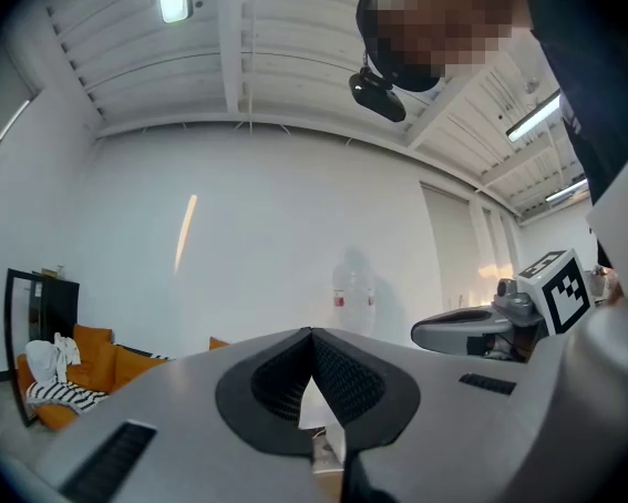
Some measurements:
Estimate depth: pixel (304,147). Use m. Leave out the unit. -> 1.55
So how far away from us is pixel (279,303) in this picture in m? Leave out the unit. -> 1.12
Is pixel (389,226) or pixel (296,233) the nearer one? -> pixel (296,233)
